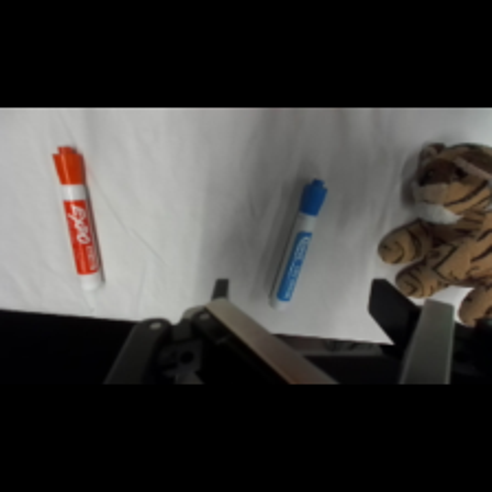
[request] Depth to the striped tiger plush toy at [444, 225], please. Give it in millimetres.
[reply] ~204 millimetres
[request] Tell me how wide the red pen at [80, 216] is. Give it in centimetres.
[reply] ~2.0 centimetres
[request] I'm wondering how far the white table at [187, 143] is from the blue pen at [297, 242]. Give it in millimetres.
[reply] ~125 millimetres
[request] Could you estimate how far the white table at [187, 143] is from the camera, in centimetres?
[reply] ~21.9 centimetres
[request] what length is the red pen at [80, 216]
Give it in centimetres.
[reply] ~12.7 centimetres
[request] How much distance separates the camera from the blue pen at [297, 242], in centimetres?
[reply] ~23.6 centimetres
